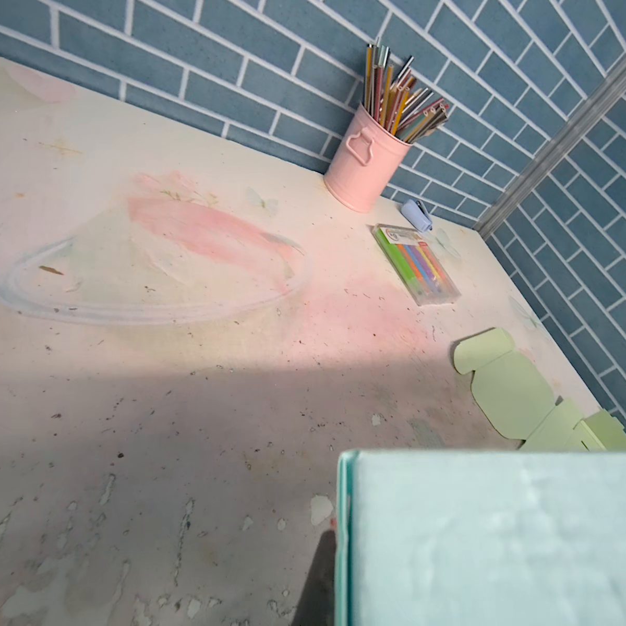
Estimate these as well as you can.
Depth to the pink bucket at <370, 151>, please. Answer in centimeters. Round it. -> 50 centimeters
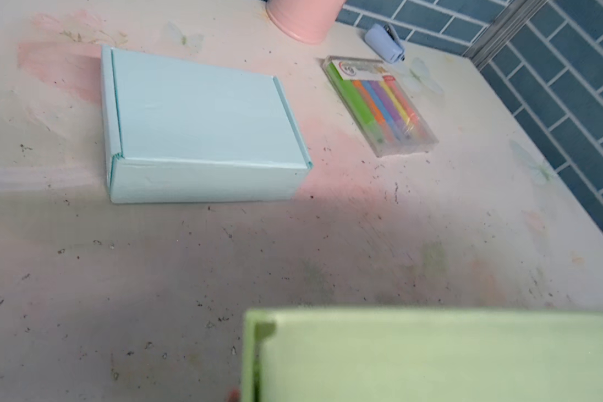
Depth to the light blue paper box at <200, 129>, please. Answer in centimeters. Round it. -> 27 centimeters
